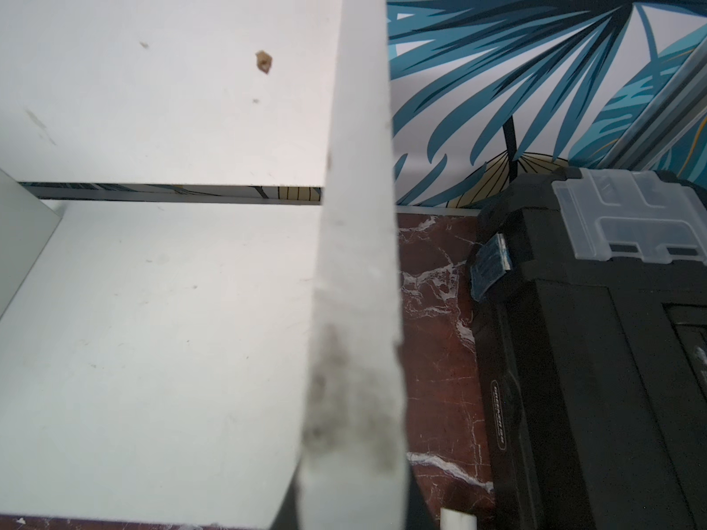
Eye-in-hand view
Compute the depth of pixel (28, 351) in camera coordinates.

141 mm

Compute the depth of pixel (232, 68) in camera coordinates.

97 mm

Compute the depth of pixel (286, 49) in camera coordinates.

91 mm

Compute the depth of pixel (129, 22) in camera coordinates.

89 mm

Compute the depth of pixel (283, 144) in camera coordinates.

118 mm

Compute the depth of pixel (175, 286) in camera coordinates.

149 mm

